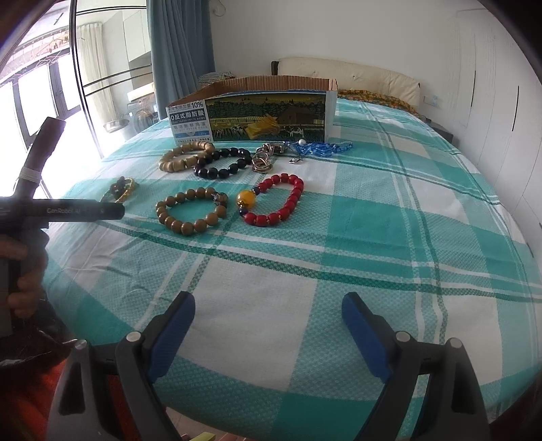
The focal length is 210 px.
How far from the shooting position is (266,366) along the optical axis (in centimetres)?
9.4

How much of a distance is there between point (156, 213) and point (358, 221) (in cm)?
18.7

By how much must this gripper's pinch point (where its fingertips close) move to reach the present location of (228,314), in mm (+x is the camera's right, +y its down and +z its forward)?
(-24, 12, -12)

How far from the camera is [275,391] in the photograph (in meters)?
0.084

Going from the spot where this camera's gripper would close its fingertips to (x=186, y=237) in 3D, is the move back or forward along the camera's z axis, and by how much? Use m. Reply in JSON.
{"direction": "forward", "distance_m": 0.039}

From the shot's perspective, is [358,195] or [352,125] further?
[352,125]

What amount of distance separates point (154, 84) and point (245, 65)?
1240 millimetres

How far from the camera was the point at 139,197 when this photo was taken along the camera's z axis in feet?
0.731

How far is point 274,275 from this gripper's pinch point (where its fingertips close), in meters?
0.012

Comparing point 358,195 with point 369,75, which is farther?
point 369,75

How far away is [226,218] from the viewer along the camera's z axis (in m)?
0.180

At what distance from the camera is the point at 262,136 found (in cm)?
29.5

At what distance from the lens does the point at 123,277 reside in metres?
0.139

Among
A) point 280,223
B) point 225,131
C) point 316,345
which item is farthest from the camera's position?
point 225,131

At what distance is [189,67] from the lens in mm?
1376

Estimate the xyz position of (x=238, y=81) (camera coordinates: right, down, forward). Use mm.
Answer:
(-66, -356, 387)

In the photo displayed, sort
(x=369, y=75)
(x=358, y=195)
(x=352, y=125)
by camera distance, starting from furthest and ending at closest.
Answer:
(x=369, y=75)
(x=352, y=125)
(x=358, y=195)

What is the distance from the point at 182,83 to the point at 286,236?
201.5 centimetres

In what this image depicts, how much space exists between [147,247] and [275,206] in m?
0.121

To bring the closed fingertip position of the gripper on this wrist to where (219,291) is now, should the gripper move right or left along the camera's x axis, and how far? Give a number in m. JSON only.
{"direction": "left", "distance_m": 0.032}

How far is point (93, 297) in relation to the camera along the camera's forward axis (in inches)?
4.88

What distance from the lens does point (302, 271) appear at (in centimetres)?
13.7

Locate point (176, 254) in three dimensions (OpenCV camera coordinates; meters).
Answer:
(-0.071, 0.016, 0.154)

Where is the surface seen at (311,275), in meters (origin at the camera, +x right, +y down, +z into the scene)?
(0.029, 0.027, 0.134)

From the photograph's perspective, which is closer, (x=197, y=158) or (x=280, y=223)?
(x=280, y=223)

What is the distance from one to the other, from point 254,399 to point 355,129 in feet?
1.404

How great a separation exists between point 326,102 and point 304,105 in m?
0.030
